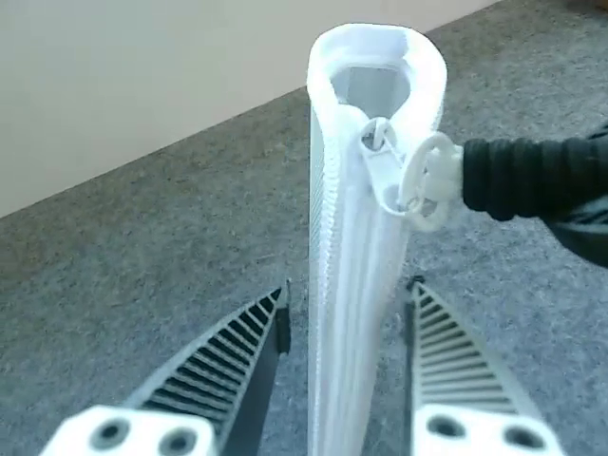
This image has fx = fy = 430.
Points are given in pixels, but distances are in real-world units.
Question: Please estimate how far the spot at (440, 238) lies from the spot at (48, 345).
Answer: Close to 337 mm.

Question: is the spot at (29, 110) more distant from the lens than the spot at (514, 328)
Answer: Yes

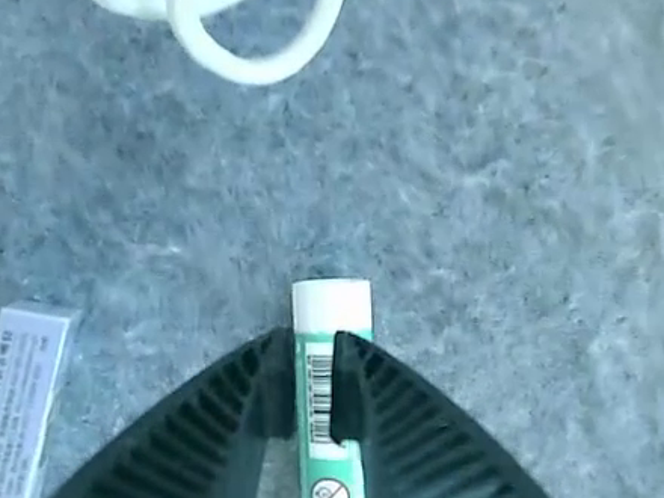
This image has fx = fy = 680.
Question: Please estimate how far the spot at (70, 497) lies from the green label at (329, 317).
Answer: Close to 84 mm.

Question: is the green label at (329, 317) more distant from the lens than the spot at (547, 76)
Answer: No

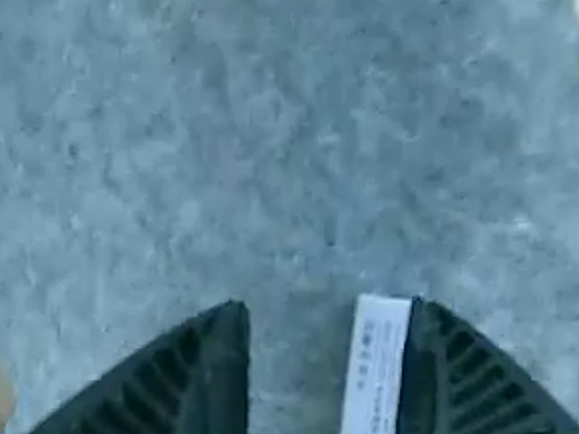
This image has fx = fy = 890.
Question: Please estimate how far the spot at (148, 160) lies from the spot at (540, 76).
Answer: Close to 91 mm.

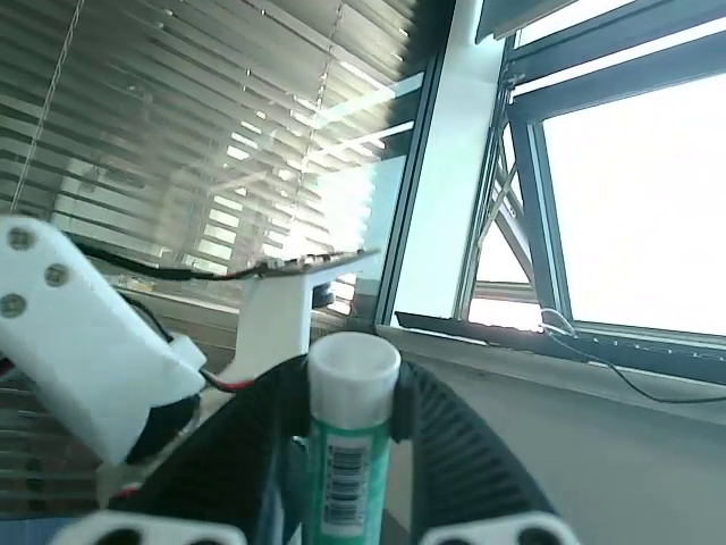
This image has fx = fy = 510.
Question: Please estimate how far the spot at (98, 206) lies from the glue stick at (353, 444).
Answer: Close to 587 mm.

